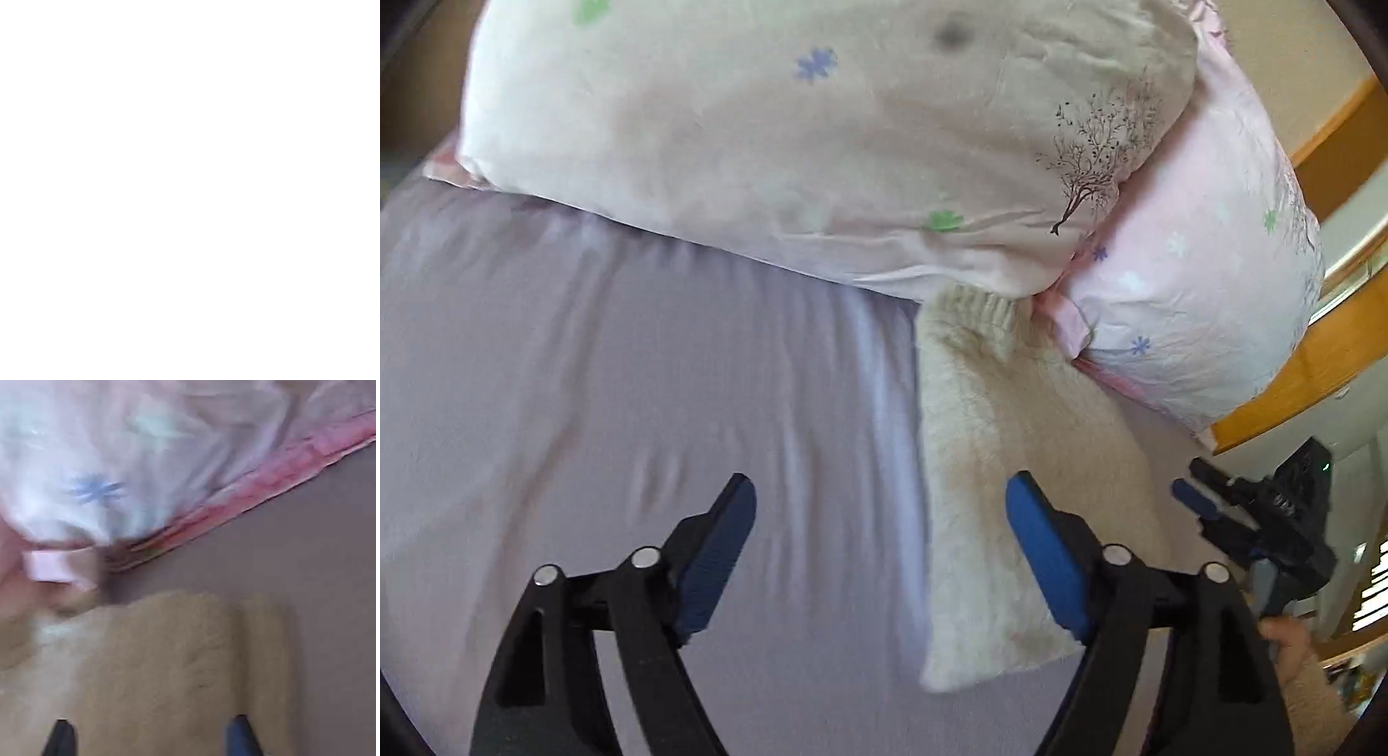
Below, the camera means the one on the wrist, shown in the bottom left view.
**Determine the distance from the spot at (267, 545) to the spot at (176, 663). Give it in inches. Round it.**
The distance is about 3 in.

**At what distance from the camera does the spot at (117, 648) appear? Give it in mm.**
That's 201 mm.

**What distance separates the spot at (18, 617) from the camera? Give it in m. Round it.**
About 0.28 m from the camera.

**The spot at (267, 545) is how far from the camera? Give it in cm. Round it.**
It's about 21 cm away.

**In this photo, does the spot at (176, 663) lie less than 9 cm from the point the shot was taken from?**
No

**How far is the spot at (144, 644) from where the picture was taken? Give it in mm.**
Roughly 195 mm.

